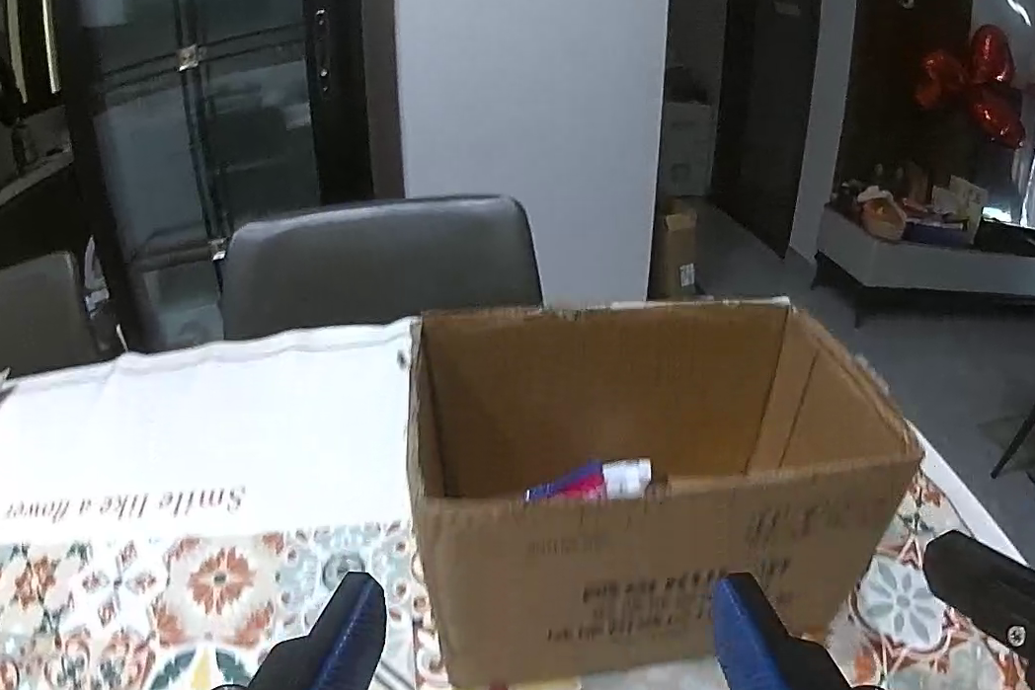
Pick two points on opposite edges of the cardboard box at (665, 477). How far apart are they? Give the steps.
True size ≈ 19.9 cm
Edge pixels: (644, 305), (688, 657)
Size in the image = √((688 − 644)² + (657 − 305)²) = 355 px
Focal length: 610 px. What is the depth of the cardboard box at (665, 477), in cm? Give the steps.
Depth = focal length × true size ÷ size in the image = 610 × 19.9 ÷ 355 = 34.2 cm
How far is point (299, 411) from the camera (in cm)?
50.9
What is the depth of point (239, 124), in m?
1.16
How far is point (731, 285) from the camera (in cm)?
239.4
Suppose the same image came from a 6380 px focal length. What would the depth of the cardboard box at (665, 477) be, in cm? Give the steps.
Depth = focal length × true size ÷ size in the image = 6380 × 19.9 ÷ 355 = 357.6 cm
